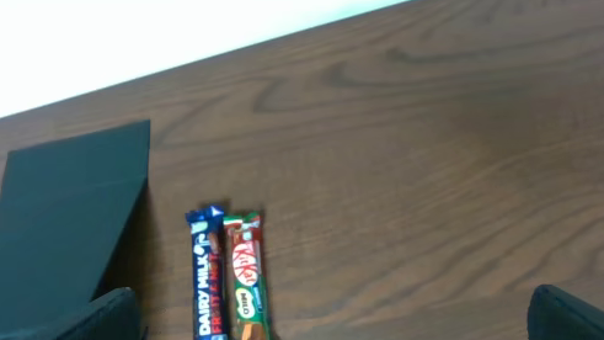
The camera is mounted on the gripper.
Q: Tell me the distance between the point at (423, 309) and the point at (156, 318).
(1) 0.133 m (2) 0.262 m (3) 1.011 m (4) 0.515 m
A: (2) 0.262 m
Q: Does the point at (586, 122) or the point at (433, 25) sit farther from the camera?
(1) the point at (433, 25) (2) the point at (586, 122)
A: (1) the point at (433, 25)
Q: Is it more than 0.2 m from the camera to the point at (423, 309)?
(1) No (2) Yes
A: (2) Yes
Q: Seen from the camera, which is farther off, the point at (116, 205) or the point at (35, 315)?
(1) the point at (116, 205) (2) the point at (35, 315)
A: (1) the point at (116, 205)
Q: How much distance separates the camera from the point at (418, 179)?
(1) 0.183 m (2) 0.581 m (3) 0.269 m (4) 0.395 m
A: (4) 0.395 m
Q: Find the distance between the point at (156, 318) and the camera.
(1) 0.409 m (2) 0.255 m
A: (1) 0.409 m
